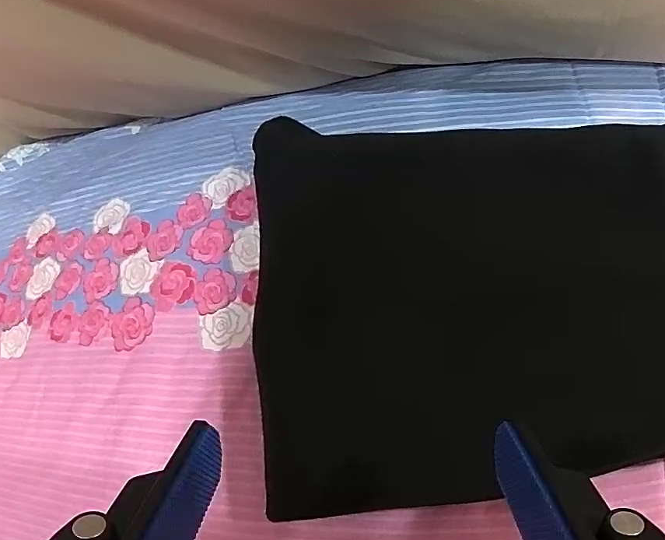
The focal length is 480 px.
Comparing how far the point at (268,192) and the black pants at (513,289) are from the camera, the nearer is the black pants at (513,289).
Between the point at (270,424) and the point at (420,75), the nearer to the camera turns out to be the point at (270,424).
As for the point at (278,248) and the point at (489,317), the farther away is the point at (278,248).
